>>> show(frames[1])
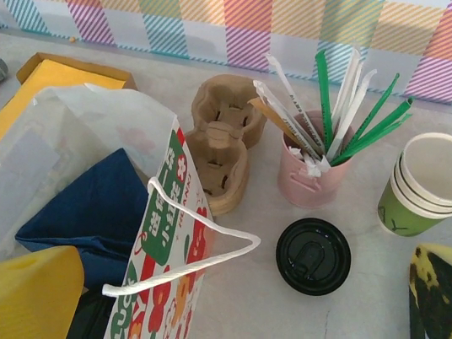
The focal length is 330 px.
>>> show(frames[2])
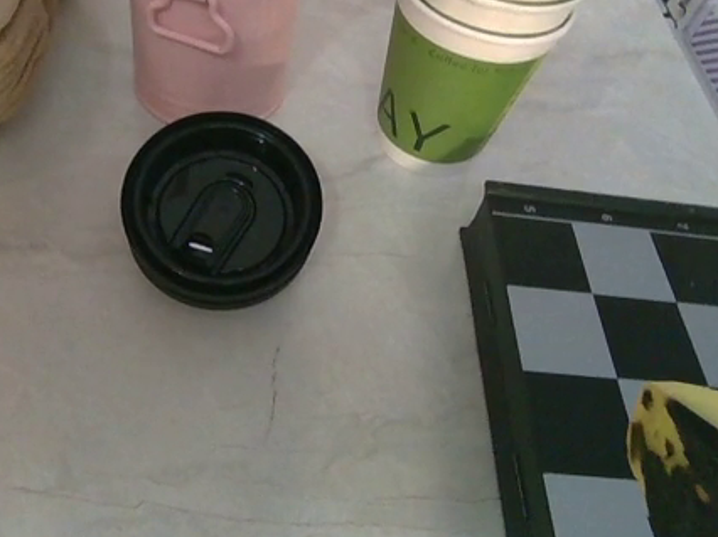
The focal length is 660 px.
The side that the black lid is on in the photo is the left.
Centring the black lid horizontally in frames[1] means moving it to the left.
